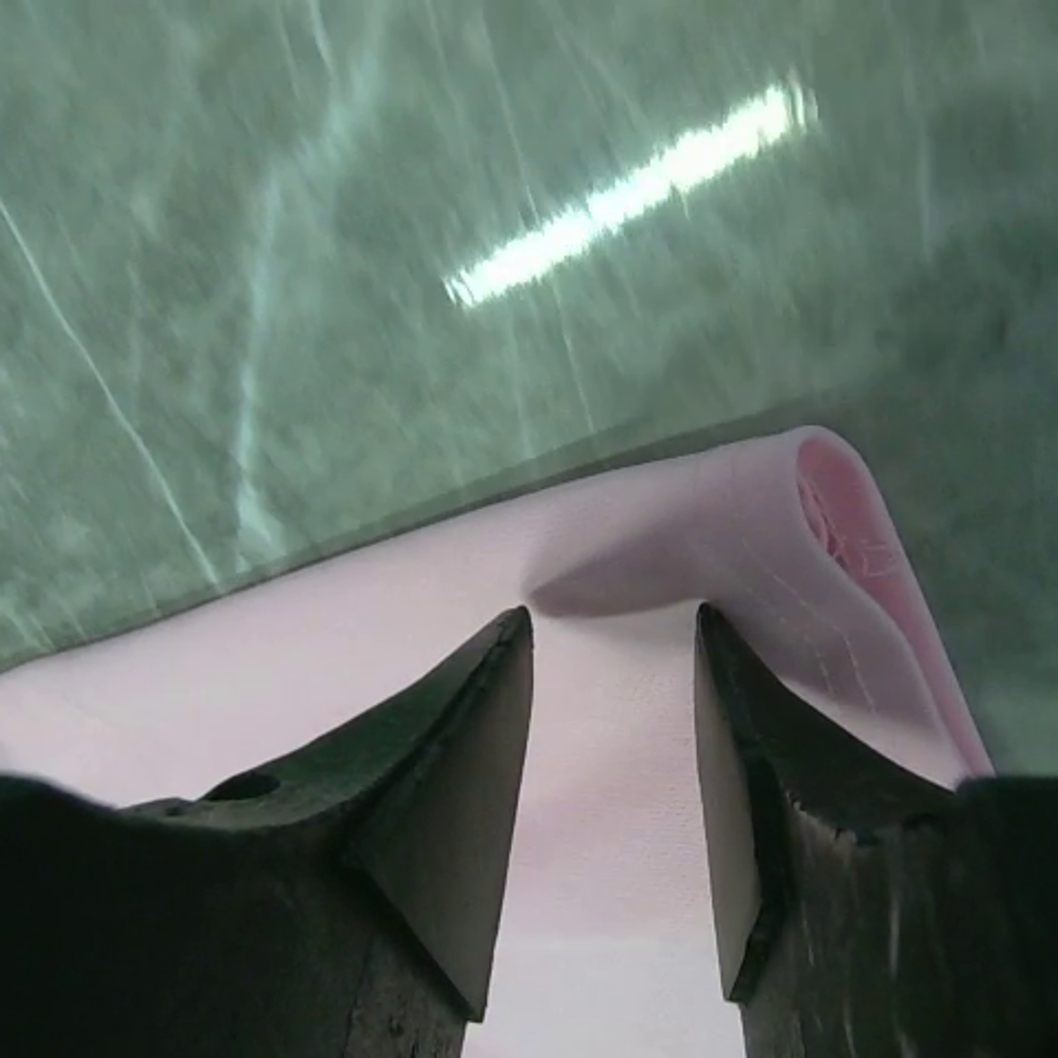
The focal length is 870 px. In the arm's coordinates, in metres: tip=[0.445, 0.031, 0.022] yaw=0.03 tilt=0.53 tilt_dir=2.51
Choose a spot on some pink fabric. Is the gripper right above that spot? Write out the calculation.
Pink fabric: pixel (768, 527)
Going straight down, the gripper lands at: (625, 612)
Gap right in the image ≈ 0.025 m
Gap up in the image ≈ 0.024 m
Image right, in the arm's axes = (cos(yaw), sin(yaw)) = (cos(0.03), sin(0.03)) = (1.000, 0.030)
Image up, in the arm's axes = (-sin(yaw), cos(yaw)) = (-0.030, 1.000)
Move = gap right * image right + gap up * image up = 0.025 * (1.000, 0.030) + 0.024 * (-0.030, 1.000) = (0.024, 0.025) m
Goal = tip + move = (0.445, 0.031) + (0.024, 0.025) = (0.469, 0.056) m
Distance to move = sqrt(0.024^2 + 0.025^2) = 0.035 m
Lined up (within 0.02 m)? 0.035 >= 0.02, so no
